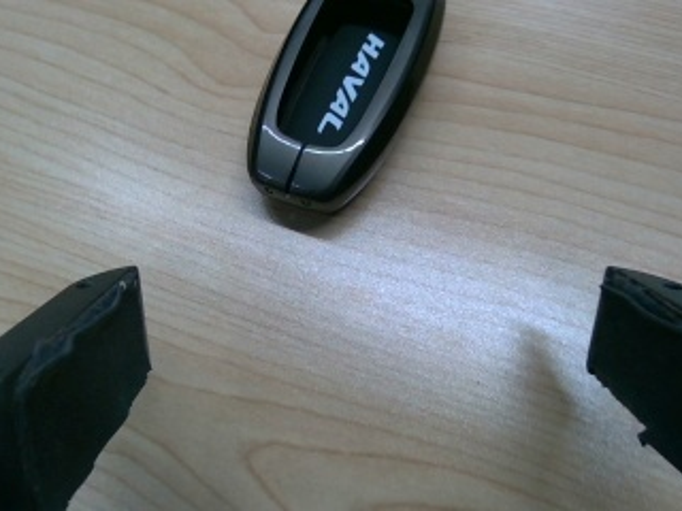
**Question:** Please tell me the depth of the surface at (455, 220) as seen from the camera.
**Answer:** 12.6 centimeters

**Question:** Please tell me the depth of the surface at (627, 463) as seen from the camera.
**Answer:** 10.4 centimeters

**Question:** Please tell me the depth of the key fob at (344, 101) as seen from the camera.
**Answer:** 13.0 centimeters

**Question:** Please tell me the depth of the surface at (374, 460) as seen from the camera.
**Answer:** 10.6 centimeters

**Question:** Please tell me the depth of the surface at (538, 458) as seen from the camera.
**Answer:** 10.5 centimeters

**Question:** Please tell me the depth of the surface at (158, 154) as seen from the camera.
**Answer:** 13.8 centimeters

